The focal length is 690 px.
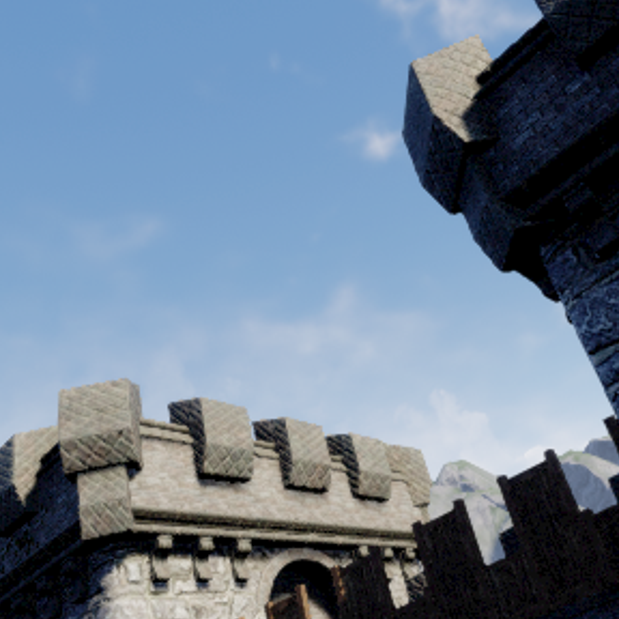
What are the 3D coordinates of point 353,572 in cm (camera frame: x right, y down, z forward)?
(88, 490, 1250)

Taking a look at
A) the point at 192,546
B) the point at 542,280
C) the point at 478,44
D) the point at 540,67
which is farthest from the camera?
the point at 192,546

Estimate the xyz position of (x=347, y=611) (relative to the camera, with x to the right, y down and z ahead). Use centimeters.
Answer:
(75, 554, 1231)

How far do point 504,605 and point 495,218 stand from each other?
599 cm

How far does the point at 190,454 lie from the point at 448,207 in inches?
346

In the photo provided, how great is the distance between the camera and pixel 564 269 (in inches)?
327

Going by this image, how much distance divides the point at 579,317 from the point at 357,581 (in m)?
7.00

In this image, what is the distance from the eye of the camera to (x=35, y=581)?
14780mm

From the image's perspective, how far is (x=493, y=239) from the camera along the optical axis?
8.97 metres

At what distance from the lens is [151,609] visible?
44.5 ft

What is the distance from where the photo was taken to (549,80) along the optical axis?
8.73 meters

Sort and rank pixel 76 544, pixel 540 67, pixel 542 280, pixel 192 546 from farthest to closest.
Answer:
1. pixel 192 546
2. pixel 76 544
3. pixel 542 280
4. pixel 540 67

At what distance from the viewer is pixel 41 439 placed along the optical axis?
1637 cm

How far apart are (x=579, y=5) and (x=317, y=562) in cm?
1375

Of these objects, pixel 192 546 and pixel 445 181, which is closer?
pixel 445 181

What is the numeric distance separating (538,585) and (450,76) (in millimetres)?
7615

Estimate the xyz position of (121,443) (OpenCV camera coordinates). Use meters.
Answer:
(-3.60, 2.72, 14.34)

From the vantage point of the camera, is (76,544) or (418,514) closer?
(76,544)

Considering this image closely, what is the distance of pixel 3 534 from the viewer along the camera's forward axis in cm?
1577

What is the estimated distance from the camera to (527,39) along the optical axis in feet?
30.4

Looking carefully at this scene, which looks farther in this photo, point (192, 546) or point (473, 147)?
point (192, 546)

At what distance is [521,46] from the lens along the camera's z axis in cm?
932

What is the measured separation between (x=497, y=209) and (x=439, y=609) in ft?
21.8
